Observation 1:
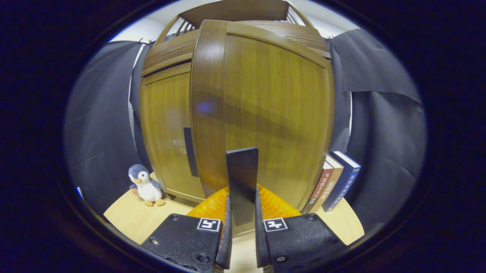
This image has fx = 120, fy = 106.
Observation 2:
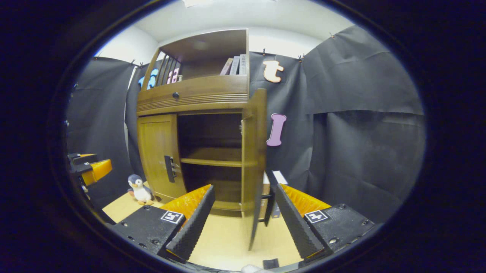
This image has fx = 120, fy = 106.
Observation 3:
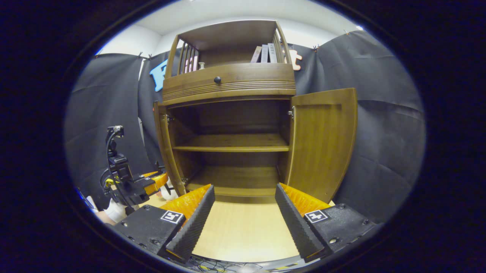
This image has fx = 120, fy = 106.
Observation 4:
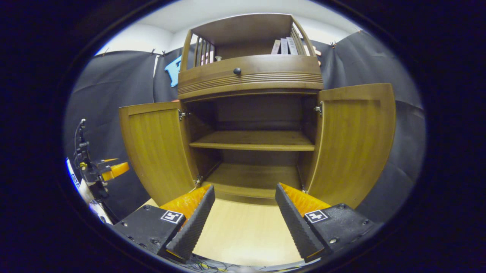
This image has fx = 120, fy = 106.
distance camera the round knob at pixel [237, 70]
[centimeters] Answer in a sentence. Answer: The picture puts the round knob at pixel [237, 70] at a depth of 34.0 centimetres.
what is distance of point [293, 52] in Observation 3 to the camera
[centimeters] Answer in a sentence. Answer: The z-distance from the camera to point [293, 52] in Observation 3 is 78.0 centimetres.
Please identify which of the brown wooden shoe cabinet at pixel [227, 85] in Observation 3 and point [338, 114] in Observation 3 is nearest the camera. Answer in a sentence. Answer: Measured from the camera, the closer of the brown wooden shoe cabinet at pixel [227, 85] in Observation 3 and point [338, 114] in Observation 3 is point [338, 114] in Observation 3.
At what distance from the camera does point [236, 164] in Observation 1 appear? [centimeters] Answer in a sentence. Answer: Looking through the camera, point [236, 164] in Observation 1 is about 10.5 centimetres away.
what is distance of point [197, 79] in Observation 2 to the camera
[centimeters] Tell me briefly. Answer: Point [197, 79] in Observation 2 sits 39.8 centimetres from the camera.
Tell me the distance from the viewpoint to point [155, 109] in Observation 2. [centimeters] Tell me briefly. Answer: Point [155, 109] in Observation 2 is at a depth of 41.6 centimetres.
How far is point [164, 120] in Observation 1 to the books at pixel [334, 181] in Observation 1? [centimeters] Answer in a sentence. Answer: The actual distance between point [164, 120] in Observation 1 and the books at pixel [334, 181] in Observation 1 is close to 57.3 centimetres.
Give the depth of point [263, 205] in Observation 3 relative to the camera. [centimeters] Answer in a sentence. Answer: The estimated depth of point [263, 205] in Observation 3 from the camera is 57.1 centimetres.
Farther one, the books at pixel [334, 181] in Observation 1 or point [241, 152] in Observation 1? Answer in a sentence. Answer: Between the books at pixel [334, 181] in Observation 1 and point [241, 152] in Observation 1, the one lying at greater depth is the books at pixel [334, 181] in Observation 1.
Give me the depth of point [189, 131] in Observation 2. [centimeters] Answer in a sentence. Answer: The camera is separated from point [189, 131] in Observation 2 by 79.9 centimetres.
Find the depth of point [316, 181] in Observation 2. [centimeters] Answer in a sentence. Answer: From where the picture was taken, point [316, 181] in Observation 2 is about 84.5 centimetres away.
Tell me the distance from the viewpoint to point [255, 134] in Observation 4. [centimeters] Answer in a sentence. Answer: Point [255, 134] in Observation 4 lies at roughly 63.3 centimetres from the camera.
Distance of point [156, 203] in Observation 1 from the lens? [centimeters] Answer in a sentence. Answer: Measured from the camera, point [156, 203] in Observation 1 is 37.7 centimetres away.
